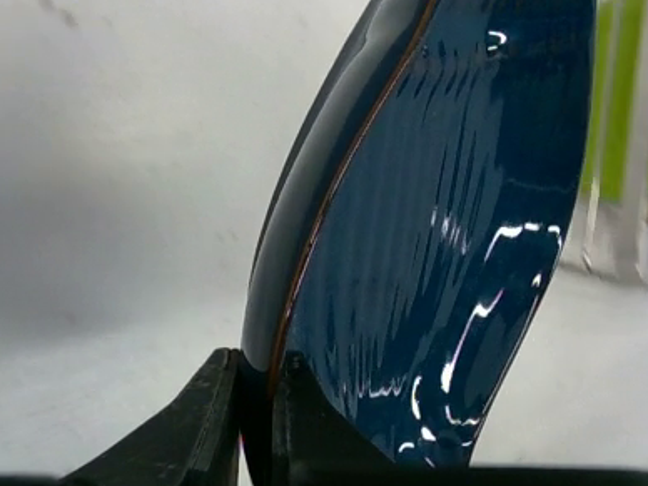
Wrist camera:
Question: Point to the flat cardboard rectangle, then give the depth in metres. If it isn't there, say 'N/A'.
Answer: N/A

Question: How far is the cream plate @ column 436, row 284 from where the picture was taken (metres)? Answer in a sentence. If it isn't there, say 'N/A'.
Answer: N/A

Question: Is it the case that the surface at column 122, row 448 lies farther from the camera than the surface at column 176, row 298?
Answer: Nope

